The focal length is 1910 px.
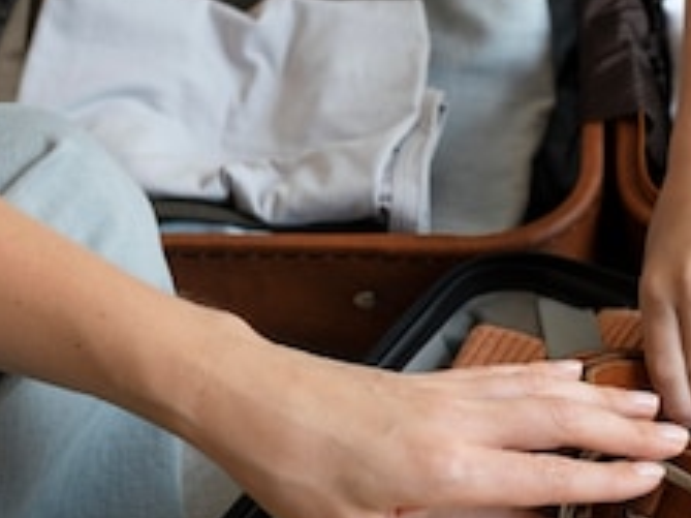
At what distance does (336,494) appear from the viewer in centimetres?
73

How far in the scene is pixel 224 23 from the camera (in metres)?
1.20

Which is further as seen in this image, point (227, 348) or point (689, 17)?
point (689, 17)

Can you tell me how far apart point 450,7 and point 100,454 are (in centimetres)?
42

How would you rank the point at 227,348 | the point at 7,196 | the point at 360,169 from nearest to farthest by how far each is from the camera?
1. the point at 227,348
2. the point at 7,196
3. the point at 360,169

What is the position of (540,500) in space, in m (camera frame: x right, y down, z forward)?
(0.07, 0.09, 0.73)

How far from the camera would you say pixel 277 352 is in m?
0.76

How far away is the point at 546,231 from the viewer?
104 cm

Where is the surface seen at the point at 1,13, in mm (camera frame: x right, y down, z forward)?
(-234, -168, 1354)

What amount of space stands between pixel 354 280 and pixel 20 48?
0.30 meters

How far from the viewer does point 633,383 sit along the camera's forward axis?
0.84m

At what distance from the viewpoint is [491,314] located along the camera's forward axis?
1.04 metres

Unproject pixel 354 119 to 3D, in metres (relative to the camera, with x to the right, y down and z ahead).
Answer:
(0.01, -0.08, 1.14)

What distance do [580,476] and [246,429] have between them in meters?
0.13

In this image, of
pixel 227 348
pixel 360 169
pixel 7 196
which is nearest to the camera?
pixel 227 348

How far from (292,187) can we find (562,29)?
0.81 feet

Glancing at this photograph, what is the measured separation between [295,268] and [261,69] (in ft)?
0.51

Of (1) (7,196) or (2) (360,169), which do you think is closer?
(1) (7,196)

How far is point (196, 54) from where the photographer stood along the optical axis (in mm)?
1191

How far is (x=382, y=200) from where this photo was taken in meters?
1.09

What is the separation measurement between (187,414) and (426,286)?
1.12 feet

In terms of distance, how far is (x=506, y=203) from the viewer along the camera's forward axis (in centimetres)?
114

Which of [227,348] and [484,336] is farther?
[484,336]
